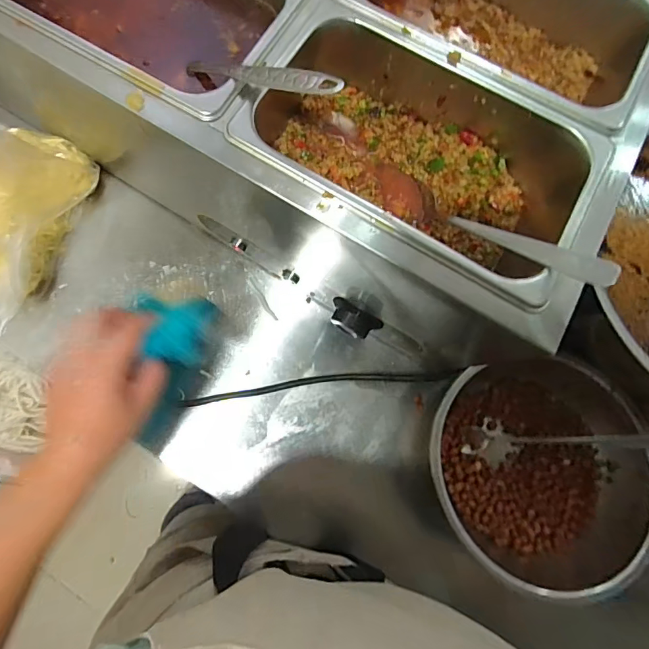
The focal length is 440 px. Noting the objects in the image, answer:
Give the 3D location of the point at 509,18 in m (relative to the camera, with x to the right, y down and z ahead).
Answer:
(0.184, -0.308, 0.426)

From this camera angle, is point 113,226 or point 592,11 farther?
point 113,226

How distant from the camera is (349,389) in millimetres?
522

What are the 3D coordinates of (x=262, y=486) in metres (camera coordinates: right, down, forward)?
(-0.074, 0.178, 0.529)

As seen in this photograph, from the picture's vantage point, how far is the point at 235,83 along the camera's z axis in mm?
314

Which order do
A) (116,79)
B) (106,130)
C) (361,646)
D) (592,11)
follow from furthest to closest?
1. (106,130)
2. (592,11)
3. (116,79)
4. (361,646)

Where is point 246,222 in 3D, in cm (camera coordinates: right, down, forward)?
(-9.6, -12.6, 51.8)

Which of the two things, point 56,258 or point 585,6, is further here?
point 56,258

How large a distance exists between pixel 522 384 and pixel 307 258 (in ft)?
0.96

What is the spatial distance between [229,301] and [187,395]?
116 millimetres

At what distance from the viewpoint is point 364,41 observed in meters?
0.35

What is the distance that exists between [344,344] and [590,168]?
29.3 cm

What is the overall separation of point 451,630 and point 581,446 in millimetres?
320

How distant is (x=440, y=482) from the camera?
443 mm

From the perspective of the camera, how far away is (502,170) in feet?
1.29

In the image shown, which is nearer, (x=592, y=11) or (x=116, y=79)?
(x=116, y=79)

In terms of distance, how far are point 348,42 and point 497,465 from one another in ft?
1.50

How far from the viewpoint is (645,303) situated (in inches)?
18.63

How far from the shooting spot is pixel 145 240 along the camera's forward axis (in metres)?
0.53

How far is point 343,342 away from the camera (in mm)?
530

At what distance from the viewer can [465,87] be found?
1.144ft

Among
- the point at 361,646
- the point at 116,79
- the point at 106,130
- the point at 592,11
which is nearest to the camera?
the point at 361,646

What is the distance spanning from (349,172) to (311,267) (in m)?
0.15
